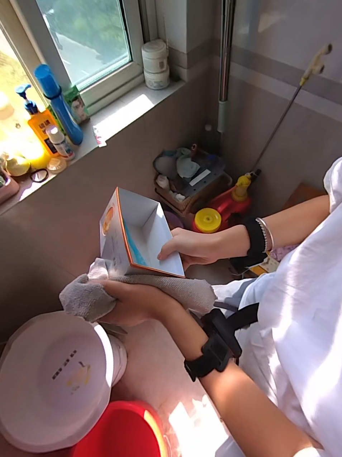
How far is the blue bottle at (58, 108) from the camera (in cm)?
67.0
